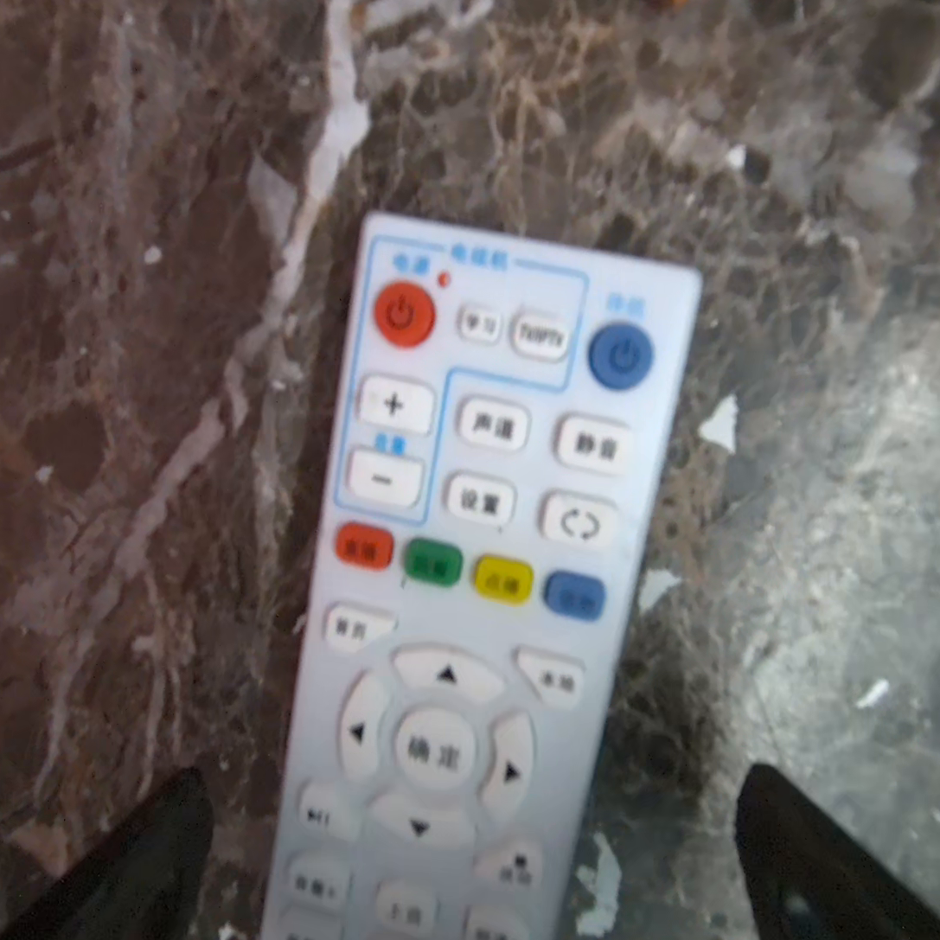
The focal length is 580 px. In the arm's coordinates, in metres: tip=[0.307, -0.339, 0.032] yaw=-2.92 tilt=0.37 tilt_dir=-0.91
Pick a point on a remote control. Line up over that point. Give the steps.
Remote control: pixel (466, 593)
Where the gripper would land: (464, 800)
Error right in the image ~ 0.000 m
Error up in the image ~ 0.033 m
Image right, in the arm's axes = (cos(yaw), sin(yaw)) = (cos(-2.92), sin(-2.92)) = (-0.976, -0.220)
Image up, in the arm's axes = (-sin(yaw), cos(yaw)) = (0.220, -0.976)
Move = error right * image right + error up * image up = 0.000 * (-0.976, -0.220) + 0.033 * (0.220, -0.976) = (0.007, -0.032) m
New position = tip + move = (0.307, -0.339) + (0.007, -0.032) = (0.314, -0.371) m
Distance to move = sqrt(0.007**2 + (-0.032)**2) = 0.033 m
Lined up before the move (within 0.02 m)? 0.033 >= 0.02, so no
